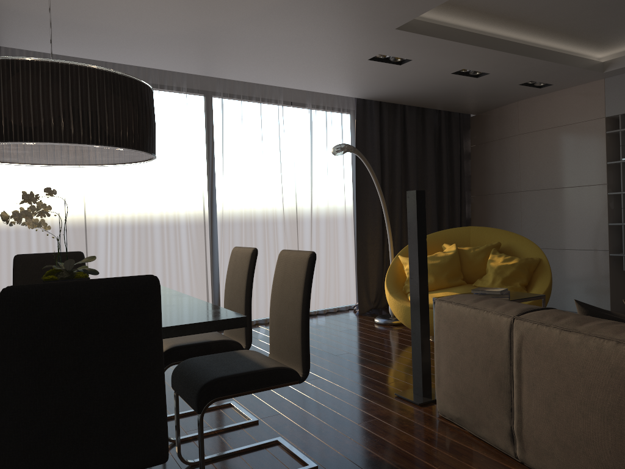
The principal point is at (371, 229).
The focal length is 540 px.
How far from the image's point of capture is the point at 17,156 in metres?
2.32

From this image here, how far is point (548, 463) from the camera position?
213 centimetres

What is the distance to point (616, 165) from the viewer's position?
572cm

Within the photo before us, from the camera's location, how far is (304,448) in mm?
2606

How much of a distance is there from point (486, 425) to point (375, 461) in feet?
1.78

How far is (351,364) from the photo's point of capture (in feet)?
13.5

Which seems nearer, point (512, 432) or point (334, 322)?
point (512, 432)

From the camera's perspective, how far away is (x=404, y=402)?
3.21 metres

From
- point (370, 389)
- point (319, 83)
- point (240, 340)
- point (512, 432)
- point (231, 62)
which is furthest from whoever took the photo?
point (319, 83)

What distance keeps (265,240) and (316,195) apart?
855 millimetres

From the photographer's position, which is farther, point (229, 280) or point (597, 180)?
point (597, 180)

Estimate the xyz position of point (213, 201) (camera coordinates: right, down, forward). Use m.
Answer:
(-1.65, -0.28, 5.59)

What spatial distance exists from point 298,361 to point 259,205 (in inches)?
146

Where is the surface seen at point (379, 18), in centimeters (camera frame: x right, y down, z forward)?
(6, -147, 373)

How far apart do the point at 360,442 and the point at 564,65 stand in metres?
4.02

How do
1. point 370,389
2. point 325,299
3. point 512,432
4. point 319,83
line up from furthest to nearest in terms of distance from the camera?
point 325,299
point 319,83
point 370,389
point 512,432

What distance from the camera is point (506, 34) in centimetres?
471

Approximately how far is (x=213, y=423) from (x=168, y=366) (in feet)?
1.61

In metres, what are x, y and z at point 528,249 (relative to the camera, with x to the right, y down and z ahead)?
(1.49, 0.19, 5.10)

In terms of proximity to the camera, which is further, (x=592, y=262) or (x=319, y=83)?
(x=592, y=262)

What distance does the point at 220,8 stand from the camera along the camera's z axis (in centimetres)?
348

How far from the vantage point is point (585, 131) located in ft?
19.1

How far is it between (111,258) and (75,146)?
3196 mm
